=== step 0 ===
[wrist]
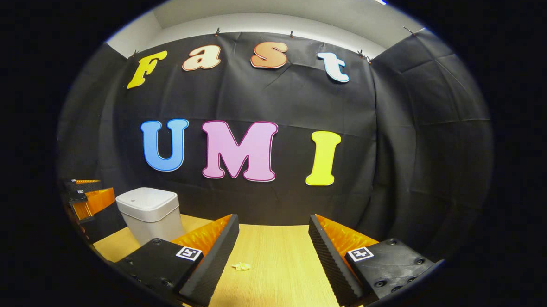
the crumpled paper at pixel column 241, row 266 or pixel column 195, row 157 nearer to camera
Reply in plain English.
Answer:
The crumpled paper at pixel column 241, row 266 is nearer.
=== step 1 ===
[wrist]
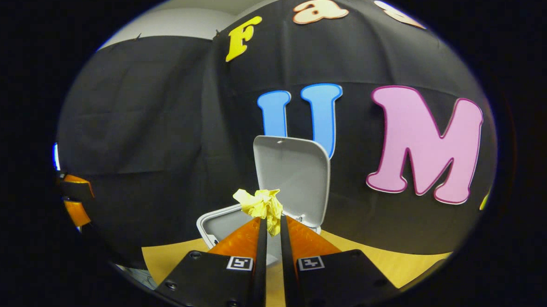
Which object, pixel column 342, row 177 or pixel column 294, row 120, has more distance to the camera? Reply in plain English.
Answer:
Pixel column 294, row 120, I'd say.
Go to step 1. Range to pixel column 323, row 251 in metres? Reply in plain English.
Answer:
It's 0.07m away.
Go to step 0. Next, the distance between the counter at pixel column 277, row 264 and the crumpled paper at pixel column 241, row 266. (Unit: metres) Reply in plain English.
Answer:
Around 0.14m.
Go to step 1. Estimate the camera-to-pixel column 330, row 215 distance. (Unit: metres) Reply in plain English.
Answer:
Roughly 0.48m.
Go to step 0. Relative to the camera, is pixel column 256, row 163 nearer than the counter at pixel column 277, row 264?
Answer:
no
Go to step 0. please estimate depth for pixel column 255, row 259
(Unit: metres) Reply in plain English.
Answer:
Looks like 0.47m.
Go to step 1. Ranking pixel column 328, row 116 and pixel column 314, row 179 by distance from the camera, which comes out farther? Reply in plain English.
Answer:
Pixel column 328, row 116, it's more distant.
